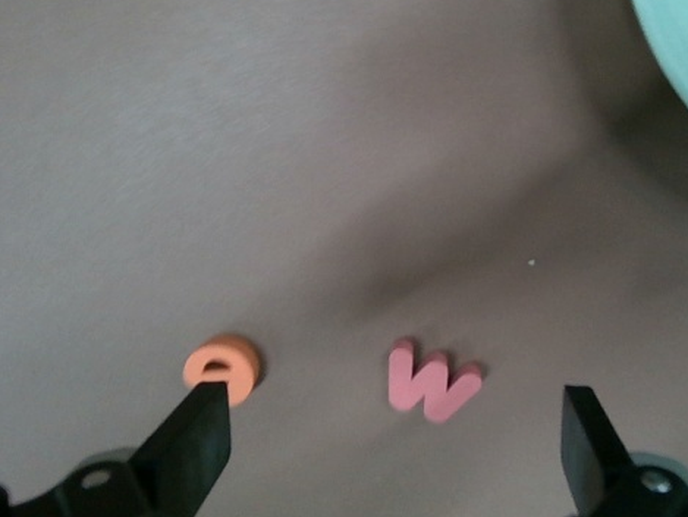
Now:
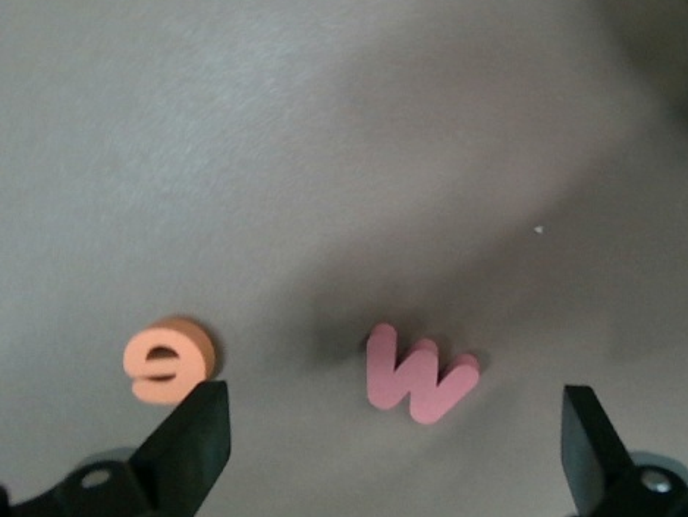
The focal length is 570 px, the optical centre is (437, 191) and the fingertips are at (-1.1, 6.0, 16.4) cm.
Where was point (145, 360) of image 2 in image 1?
[202, 372]
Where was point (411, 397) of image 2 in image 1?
[425, 400]
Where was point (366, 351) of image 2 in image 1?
[388, 362]
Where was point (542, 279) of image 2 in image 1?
[532, 301]
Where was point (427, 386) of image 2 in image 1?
[439, 391]
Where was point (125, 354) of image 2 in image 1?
[185, 367]
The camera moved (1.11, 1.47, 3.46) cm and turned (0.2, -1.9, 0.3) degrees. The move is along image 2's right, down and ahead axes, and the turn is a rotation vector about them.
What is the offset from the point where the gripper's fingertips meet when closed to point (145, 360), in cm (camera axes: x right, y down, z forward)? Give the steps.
In image 1: (202, 372)
Lens distortion: small
With the camera's turn undone = (202, 372) rotated by (-0.2, 1.9, -0.3) degrees = (225, 373)
Disparity in x = 225 - 145 = 80 px
Pixels from centre = 225 - 437 = -212 px
Depth = (focal length * move right - pixels from centre * move ahead) / disparity = (570 * 1.11 - (-212) * 3.46) / 80 = (632.7 - (-733.52)) / 80 = 1366.22 / 80 = 17.1 cm
Right of the camera = (x - centre x) * depth / focal length = (145 - 437) * 17.1 / 570 = -8.8 cm
Down from the camera = (y - centre y) * depth / focal length = (360 - 191) * 17.1 / 570 = 5.1 cm
From the fingertips = (right, down, depth) - fingertips = (-8.8, 5.1, 17.1) - (-1.1, 6.0, 16.4) = (-7.7, -0.9, 0.7) cm
Between the fingers? no
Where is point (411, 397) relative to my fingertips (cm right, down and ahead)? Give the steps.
In image 1: (425, 400)
Lens distortion: small
With the camera's turn undone = (425, 400) rotated by (-0.2, 1.9, -0.3) degrees = (445, 402)
Disparity in x = 445 - 411 = 34 px
Pixels from centre = 445 - 437 = 8 px
Depth = (focal length * move right - pixels from centre * move ahead) / disparity = (570 * 1.11 - 8 * 3.46) / 34 = (632.7 - 27.68) / 34 = 605.02 / 34 = 17.8 cm
Right of the camera = (x - centre x) * depth / focal length = (411 - 437) * 17.8 / 570 = -0.8 cm
Down from the camera = (y - centre y) * depth / focal length = (397 - 191) * 17.8 / 570 = 6.4 cm
From the fingertips = (right, down, depth) - fingertips = (-0.8, 6.4, 17.8) - (-1.1, 6.0, 16.4) = (0.3, 0.4, 1.4) cm
Between the fingers? maybe
